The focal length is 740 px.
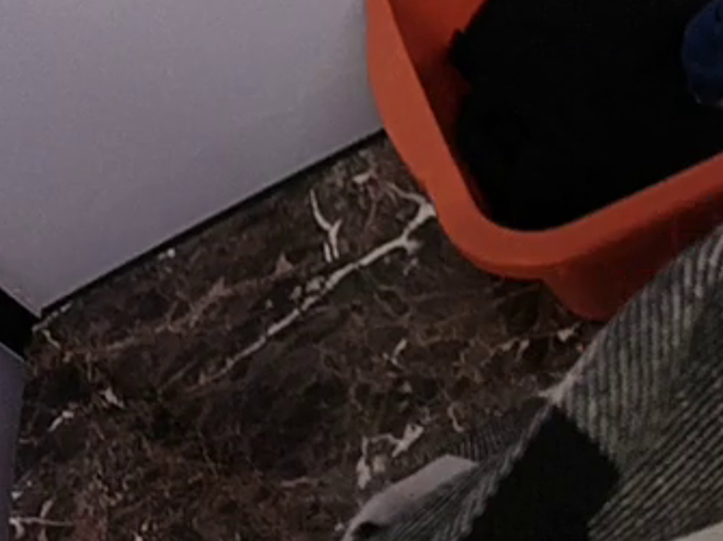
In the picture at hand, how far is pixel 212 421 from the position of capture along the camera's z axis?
0.439 m

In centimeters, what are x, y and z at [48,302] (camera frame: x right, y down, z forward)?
(-28.5, 3.1, 63.4)

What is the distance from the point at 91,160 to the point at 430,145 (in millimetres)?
315

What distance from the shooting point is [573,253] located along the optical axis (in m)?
0.261

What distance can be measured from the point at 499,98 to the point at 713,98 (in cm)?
11.0

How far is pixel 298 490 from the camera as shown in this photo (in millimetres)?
382

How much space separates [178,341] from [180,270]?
6.5cm

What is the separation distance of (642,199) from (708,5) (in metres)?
0.158

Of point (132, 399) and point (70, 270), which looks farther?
point (70, 270)

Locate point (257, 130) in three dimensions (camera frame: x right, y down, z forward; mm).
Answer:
(-77, -103, 537)

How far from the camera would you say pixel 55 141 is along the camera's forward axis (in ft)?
1.683

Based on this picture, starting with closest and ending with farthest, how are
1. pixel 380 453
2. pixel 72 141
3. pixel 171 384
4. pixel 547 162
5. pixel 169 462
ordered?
pixel 547 162
pixel 380 453
pixel 169 462
pixel 171 384
pixel 72 141

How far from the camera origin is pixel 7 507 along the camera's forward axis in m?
0.537

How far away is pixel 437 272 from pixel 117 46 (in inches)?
10.30

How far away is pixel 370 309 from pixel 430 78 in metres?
0.137

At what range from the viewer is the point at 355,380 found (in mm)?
407

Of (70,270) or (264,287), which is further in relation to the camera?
(70,270)

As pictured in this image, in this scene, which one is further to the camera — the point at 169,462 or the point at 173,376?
the point at 173,376

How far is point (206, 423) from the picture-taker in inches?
17.32

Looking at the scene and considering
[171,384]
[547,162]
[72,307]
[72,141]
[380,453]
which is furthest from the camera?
[72,307]

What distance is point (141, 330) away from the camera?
52.0cm

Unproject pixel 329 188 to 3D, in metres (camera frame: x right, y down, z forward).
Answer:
(-0.022, -0.057, 0.512)

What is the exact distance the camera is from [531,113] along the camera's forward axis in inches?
14.20
